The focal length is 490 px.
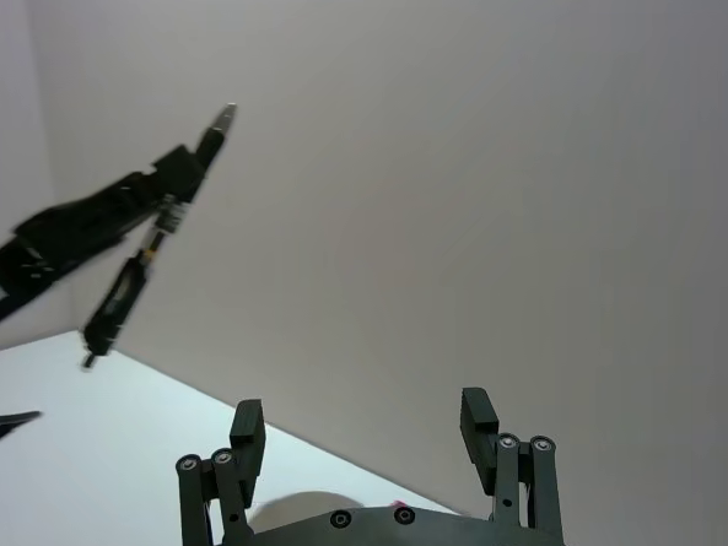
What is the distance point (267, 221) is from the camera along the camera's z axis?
0.51 metres

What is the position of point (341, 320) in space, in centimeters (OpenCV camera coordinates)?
(-2.2, 4.8, 48.6)

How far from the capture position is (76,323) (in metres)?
0.88

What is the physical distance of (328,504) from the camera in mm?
313

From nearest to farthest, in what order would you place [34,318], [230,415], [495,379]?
[495,379], [230,415], [34,318]

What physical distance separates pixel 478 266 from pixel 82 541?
1.398 ft

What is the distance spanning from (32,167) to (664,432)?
3.043ft

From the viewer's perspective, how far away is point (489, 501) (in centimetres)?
43.8

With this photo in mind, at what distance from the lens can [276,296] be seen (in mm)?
533

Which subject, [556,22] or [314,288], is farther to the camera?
[314,288]

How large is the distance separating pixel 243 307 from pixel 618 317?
0.40 meters

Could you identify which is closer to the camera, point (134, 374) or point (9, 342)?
point (134, 374)

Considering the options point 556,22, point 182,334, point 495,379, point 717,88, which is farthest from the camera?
point 182,334

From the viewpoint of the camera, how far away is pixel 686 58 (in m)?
0.28

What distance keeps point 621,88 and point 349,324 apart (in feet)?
0.99

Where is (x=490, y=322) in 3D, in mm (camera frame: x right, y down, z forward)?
(102, 40, 393)

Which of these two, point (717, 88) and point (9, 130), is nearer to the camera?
point (717, 88)

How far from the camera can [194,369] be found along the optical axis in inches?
26.42

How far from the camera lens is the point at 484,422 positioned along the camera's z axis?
147 millimetres

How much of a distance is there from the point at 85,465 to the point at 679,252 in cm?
59.5

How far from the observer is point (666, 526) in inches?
13.95

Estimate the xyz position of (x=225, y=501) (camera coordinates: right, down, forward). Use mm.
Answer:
(-38, 62, 130)

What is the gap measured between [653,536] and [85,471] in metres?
0.54
